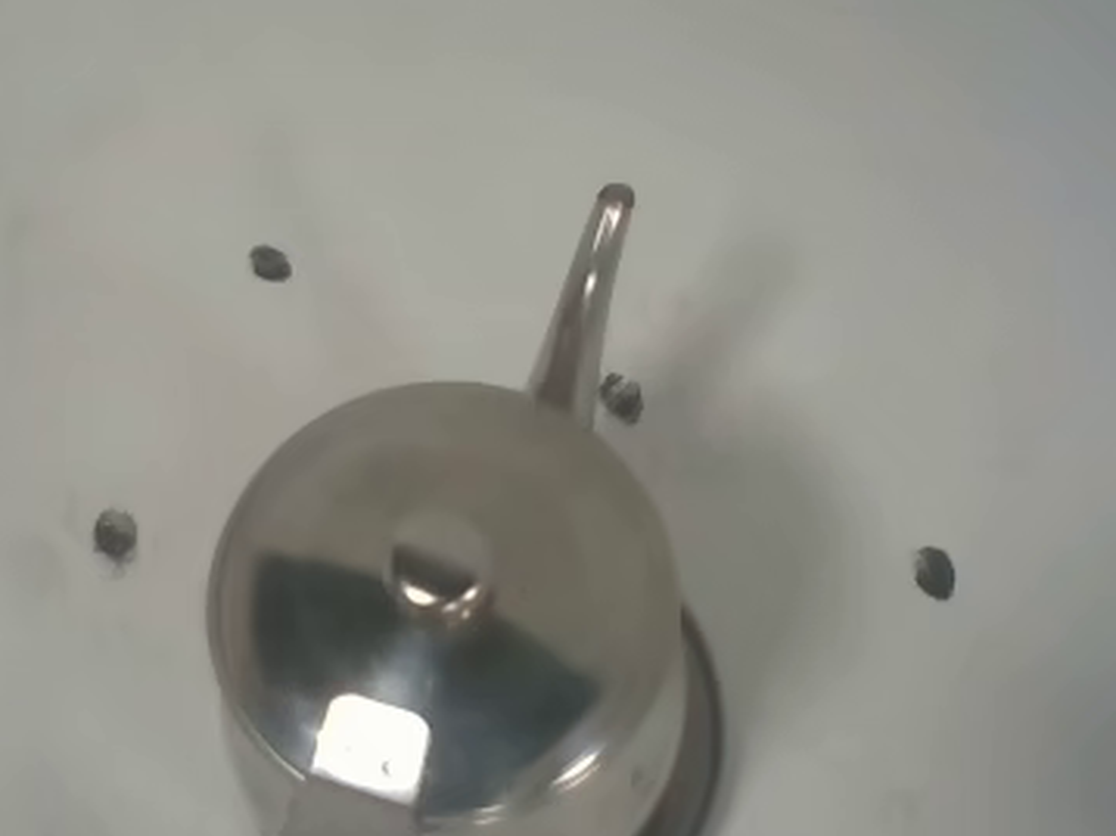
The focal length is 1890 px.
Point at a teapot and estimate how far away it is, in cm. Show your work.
Location: (464, 669)
Endpoints: (219, 682), (682, 604)
Size in the image = sqrt((682 - 219)^2 + (682 - 604)^2) = 470 px
True size ≈ 7.3 cm
Depth = focal length * true size / size in the image = 1890 * 7.3 / 470 = 29.4 cm
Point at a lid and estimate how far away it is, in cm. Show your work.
Location: (442, 554)
Endpoints: (233, 515), (664, 677)
Size in the image = sqrt((664 - 233)^2 + (677 - 515)^2) = 460 px
True size ≈ 7.3 cm
Depth = focal length * true size / size in the image = 1890 * 7.3 / 460 = 30.0 cm
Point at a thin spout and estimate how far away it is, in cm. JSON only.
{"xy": [573, 346], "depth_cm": 34.2}
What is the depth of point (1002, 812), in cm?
36.8
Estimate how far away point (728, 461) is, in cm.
39.7
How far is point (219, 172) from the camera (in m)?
0.431
